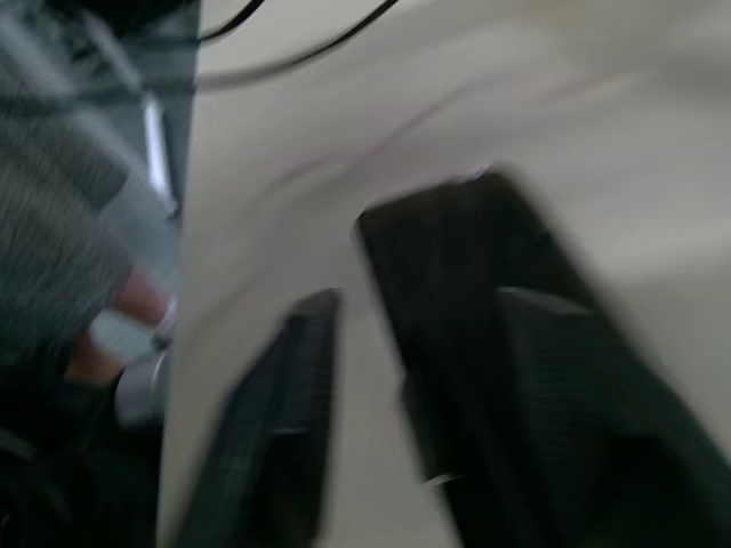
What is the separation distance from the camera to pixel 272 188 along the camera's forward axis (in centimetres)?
28.5

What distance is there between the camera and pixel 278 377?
6.9 cm

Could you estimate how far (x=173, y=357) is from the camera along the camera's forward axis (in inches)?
9.15

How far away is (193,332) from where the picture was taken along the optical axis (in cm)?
23.7

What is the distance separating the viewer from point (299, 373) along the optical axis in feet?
0.230

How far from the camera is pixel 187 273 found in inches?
10.45

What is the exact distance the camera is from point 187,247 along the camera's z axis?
0.916 ft
